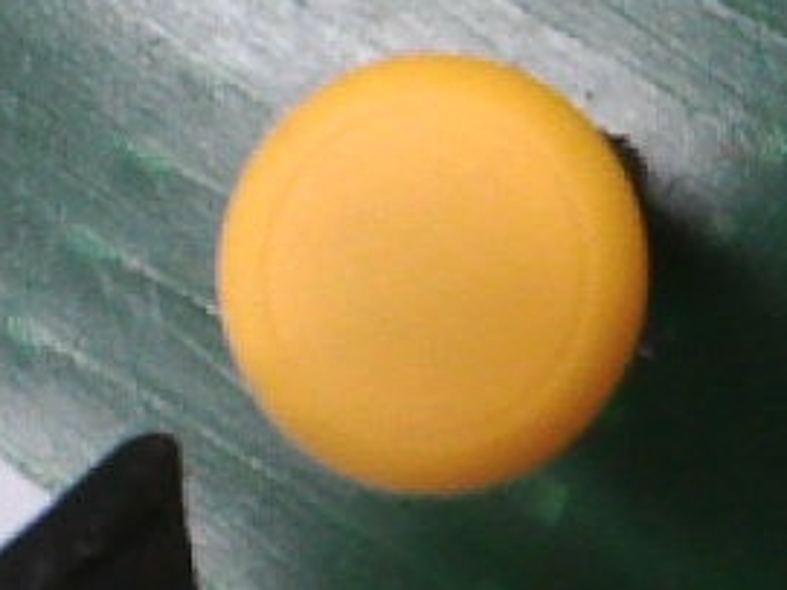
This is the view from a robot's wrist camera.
Input: Wider than 80 mm? I mean the yellow button. True or false?
Output: False
